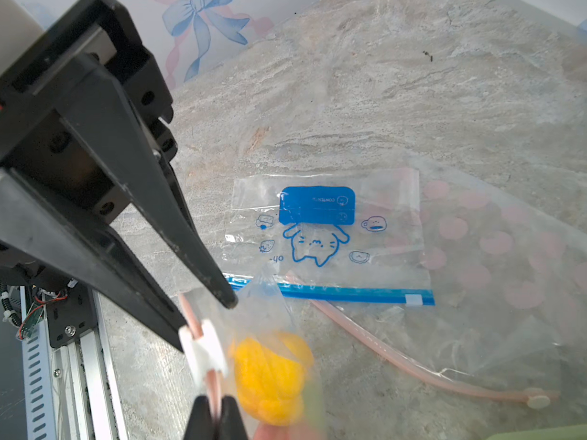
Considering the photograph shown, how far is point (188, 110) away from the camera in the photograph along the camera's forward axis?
1.813 ft

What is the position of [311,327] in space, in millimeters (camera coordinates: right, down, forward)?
(17, 112, 371)

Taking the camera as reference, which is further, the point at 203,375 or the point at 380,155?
the point at 380,155

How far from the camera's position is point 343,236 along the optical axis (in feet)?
1.370

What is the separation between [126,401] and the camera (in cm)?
34.3

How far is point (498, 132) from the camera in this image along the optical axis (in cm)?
46.5

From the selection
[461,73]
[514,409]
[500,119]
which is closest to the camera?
[514,409]

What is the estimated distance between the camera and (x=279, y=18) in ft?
2.250

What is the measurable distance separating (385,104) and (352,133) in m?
0.063

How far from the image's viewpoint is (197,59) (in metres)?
0.641

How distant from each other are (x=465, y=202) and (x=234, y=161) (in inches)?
11.60

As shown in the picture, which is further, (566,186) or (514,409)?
(566,186)

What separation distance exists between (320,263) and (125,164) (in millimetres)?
329

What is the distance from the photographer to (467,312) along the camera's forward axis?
0.368 m

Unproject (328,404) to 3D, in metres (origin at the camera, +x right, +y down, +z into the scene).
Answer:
(0.032, 0.174, 0.336)

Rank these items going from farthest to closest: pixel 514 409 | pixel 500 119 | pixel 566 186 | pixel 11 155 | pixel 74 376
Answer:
pixel 500 119 > pixel 566 186 > pixel 74 376 > pixel 514 409 > pixel 11 155

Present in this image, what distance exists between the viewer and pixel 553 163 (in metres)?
0.438

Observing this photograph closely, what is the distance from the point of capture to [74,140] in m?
0.101

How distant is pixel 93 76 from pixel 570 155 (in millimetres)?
501

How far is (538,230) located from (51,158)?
0.438 meters

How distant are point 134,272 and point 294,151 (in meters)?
0.406

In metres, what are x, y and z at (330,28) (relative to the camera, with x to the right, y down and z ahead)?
(0.056, -0.308, 0.598)

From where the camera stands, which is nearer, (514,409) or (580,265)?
(514,409)
